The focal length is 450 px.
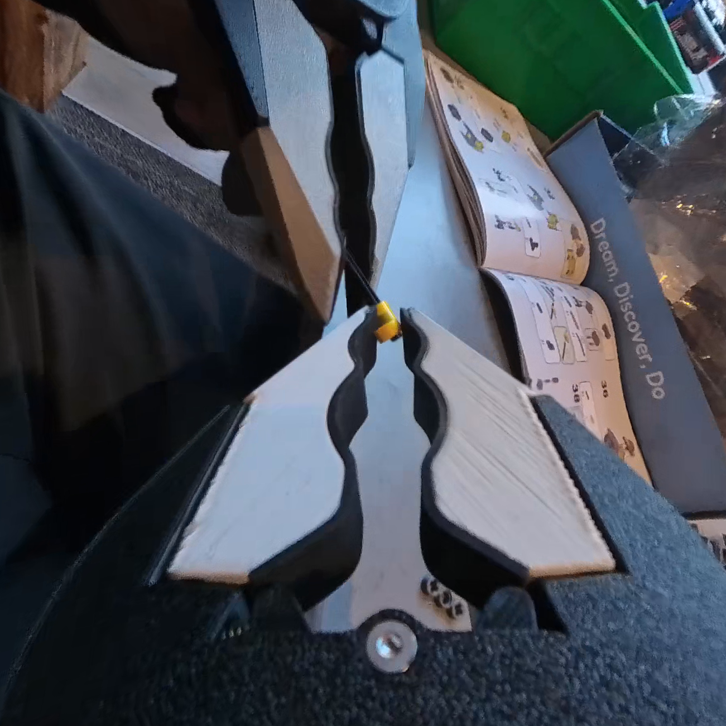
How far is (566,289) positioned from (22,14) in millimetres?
888

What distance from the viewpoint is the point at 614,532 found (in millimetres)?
67

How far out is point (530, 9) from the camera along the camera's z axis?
1.060ft

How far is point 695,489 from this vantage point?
29.7 cm

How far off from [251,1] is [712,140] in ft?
1.170

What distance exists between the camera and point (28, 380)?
0.237 metres

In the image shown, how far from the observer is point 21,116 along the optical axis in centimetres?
26.6

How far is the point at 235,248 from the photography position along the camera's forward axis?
0.995 metres

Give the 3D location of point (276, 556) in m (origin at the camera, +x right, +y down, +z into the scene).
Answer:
(-0.012, 0.028, 0.066)

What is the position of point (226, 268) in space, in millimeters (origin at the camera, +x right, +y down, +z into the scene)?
(-92, -67, 322)

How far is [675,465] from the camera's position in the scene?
0.307 meters

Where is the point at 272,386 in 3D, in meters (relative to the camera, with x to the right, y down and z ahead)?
(-0.019, 0.005, 0.102)

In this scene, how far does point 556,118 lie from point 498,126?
0.094 meters

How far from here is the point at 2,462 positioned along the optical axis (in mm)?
222

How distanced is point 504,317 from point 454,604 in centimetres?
17.3

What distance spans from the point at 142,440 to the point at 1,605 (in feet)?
0.298

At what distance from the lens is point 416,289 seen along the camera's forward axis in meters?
0.247
